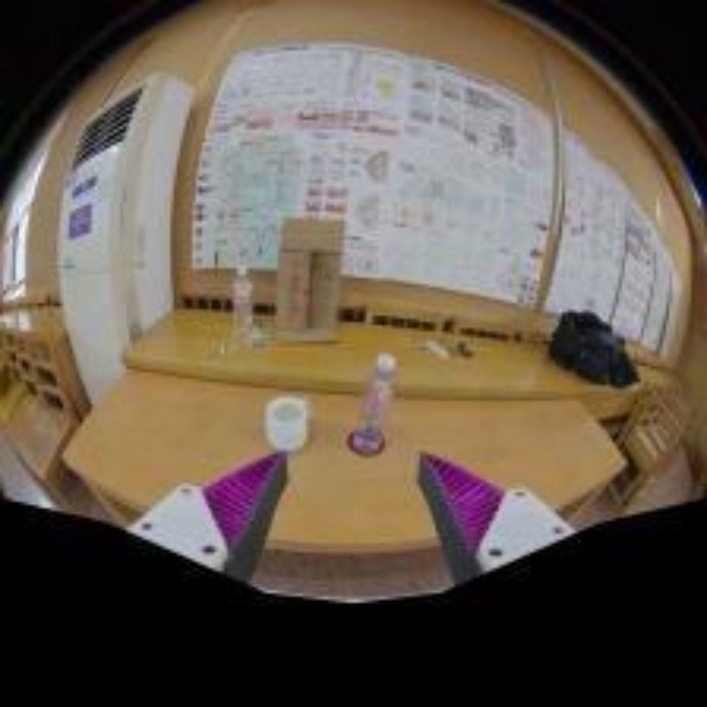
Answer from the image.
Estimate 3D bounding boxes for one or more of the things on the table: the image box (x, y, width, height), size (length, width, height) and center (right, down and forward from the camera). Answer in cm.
white mug: [265, 398, 47, 53], [9.4, 8.1, 10.0], [-13.9, 15.9, 57.4] cm

